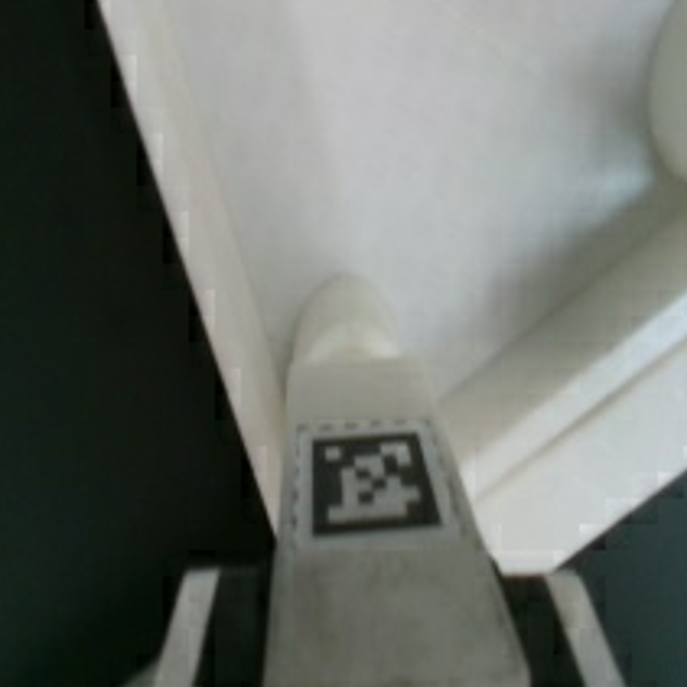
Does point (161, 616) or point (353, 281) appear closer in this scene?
point (353, 281)

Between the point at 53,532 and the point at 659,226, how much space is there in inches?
7.73

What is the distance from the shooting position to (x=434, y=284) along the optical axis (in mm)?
157

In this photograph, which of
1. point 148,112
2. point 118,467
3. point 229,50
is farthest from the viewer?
point 118,467

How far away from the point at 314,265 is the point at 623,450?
0.300ft

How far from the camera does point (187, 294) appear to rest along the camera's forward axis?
0.154m

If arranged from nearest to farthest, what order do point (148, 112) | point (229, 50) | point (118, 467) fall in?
point (148, 112)
point (229, 50)
point (118, 467)

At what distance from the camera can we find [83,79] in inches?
5.57

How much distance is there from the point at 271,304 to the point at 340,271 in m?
0.021

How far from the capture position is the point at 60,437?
0.160m

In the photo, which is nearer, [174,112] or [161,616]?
[174,112]

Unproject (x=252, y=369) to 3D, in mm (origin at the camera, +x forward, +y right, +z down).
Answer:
(134, -24, 4)

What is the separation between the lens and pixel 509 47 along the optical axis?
14.5 centimetres

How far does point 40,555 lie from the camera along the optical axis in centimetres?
16.6

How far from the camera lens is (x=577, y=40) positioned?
14.6 cm

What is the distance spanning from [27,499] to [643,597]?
0.208 meters

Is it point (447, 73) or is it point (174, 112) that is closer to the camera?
point (174, 112)

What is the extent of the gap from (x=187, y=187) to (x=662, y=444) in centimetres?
13.1

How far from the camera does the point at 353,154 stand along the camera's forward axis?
14.8cm

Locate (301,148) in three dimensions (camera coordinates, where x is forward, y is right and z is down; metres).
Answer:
(0.147, -0.012, -0.032)

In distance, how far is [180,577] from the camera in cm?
17.1

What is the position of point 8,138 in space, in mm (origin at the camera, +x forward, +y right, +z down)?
(143, -92, -32)

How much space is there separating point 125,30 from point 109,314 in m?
0.056
